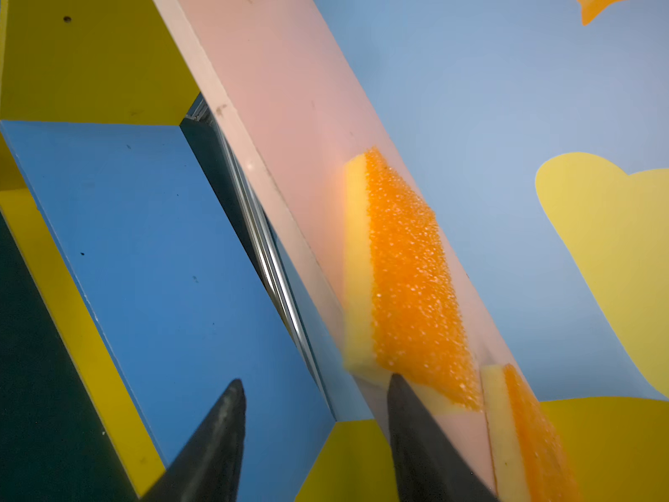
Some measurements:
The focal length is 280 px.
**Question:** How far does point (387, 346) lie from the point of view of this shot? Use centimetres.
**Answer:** Maybe 10.7 cm.

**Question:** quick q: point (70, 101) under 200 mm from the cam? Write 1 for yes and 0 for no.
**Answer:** 0

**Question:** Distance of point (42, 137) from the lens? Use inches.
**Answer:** Roughly 10.6 in.

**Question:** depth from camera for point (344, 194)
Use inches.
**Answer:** I'd estimate 6.2 in.

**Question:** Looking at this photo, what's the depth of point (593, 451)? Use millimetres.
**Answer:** Around 240 mm.

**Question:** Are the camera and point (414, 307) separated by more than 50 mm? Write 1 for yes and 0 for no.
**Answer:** 1

